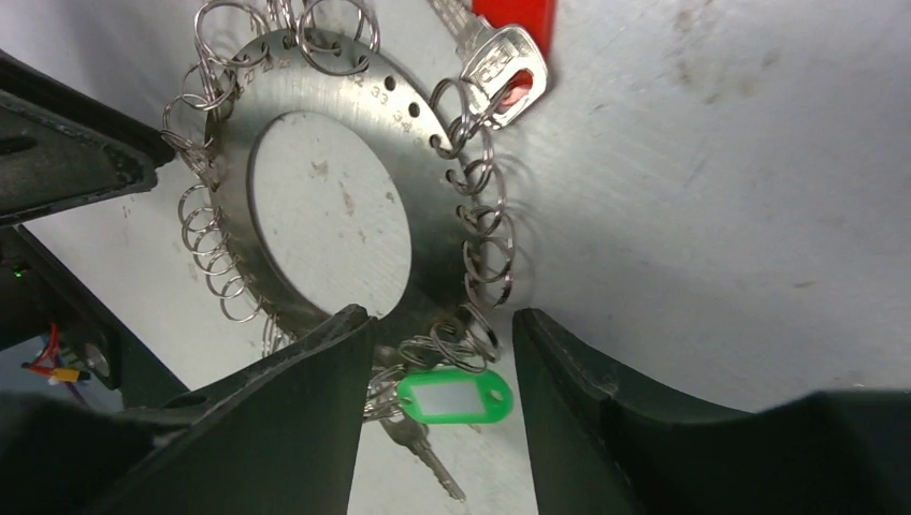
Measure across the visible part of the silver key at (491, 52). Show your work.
Actual size ≈ 2.0 cm
Edge pixels: (464, 64), (531, 37)
Apparent size = √((531 − 464)² + (64 − 37)²) = 72 px
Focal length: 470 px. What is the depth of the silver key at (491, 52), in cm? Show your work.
Depth = focal length × actual size / apparent size = 470 × 2.0 / 72 = 13.1 cm
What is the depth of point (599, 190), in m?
0.124
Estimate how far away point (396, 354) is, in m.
0.185
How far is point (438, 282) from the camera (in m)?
0.163
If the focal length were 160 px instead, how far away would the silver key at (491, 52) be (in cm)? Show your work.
Depth = focal length × actual size / apparent size = 160 × 2.0 / 72 = 4.4 cm
